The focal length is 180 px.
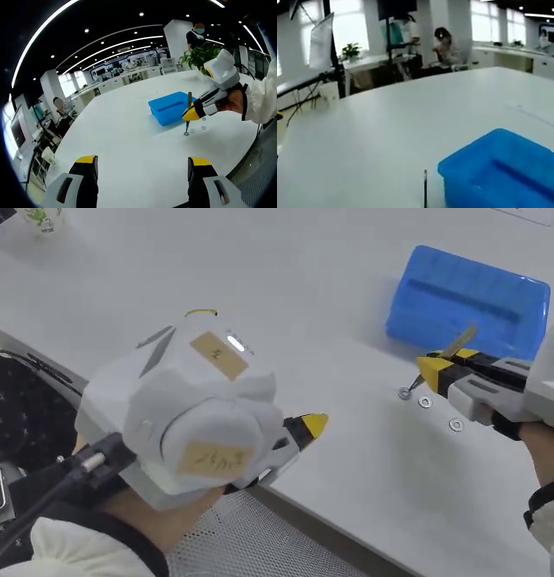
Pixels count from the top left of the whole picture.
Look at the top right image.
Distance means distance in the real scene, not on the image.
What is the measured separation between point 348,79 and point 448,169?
208.9cm

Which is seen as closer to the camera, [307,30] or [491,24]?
[307,30]

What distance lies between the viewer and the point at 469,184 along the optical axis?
5.50 inches

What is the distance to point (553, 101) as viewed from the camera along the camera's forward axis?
1.492ft

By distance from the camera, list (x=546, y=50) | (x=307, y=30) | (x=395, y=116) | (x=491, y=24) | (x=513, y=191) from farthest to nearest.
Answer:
1. (x=491, y=24)
2. (x=546, y=50)
3. (x=307, y=30)
4. (x=395, y=116)
5. (x=513, y=191)

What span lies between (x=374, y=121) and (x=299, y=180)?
223 millimetres

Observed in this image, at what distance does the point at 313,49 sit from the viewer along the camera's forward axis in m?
0.787

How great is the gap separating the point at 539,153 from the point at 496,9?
626.6 centimetres

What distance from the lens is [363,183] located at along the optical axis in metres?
0.227

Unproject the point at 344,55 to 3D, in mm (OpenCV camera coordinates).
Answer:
(-1238, -892, 2962)

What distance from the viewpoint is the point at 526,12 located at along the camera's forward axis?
4542 mm

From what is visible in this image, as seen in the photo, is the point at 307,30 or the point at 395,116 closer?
the point at 395,116

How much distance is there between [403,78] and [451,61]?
666 millimetres

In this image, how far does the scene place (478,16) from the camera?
15.737 feet

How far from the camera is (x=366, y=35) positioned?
4.182 metres

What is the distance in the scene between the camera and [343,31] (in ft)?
12.827

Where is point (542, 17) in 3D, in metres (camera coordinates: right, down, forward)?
(3.906, -3.023, 4.241)
